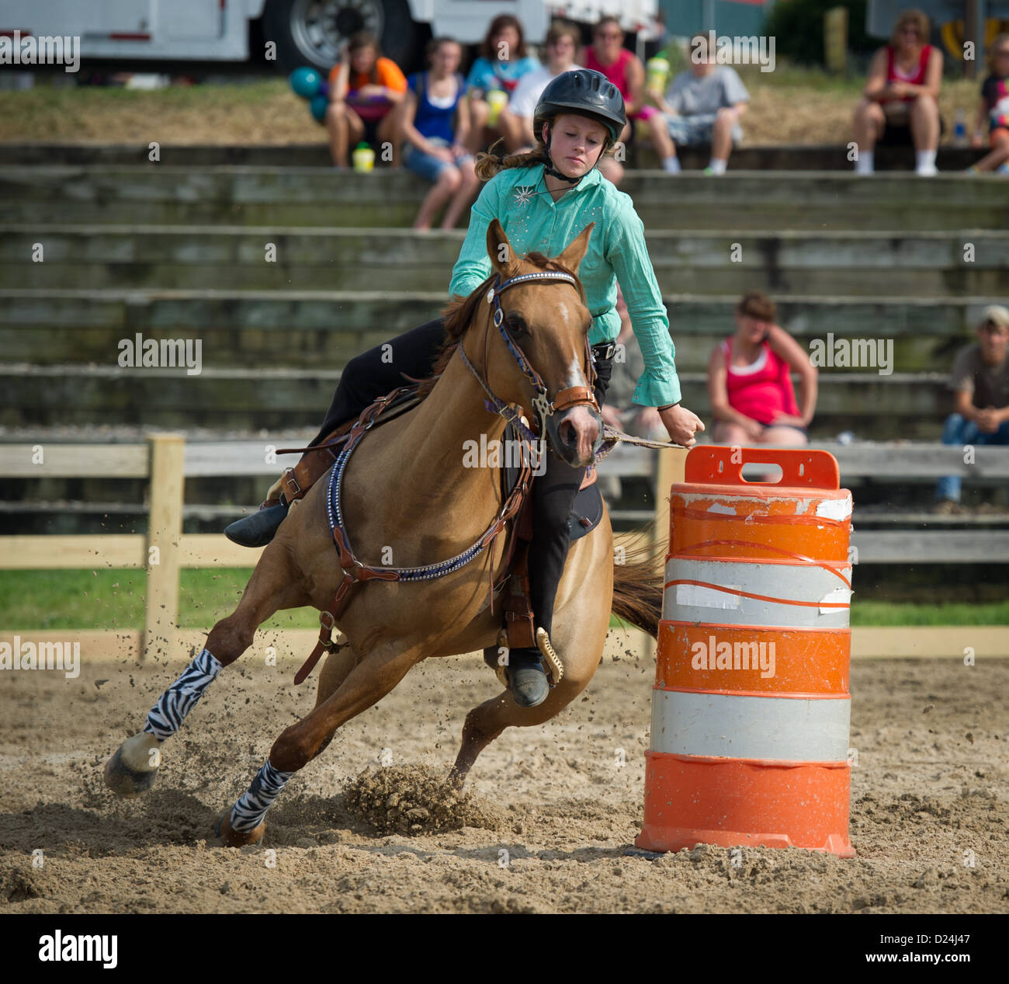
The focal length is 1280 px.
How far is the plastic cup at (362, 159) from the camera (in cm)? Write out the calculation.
Opposite edges: (363, 141), (363, 172)
Physical span ~ 31.6 cm
Apparent span = 172 - 141 = 31 px
Depth = focal length * physical span / apparent span = 1280 * 31.6 / 31 = 1304.8 cm
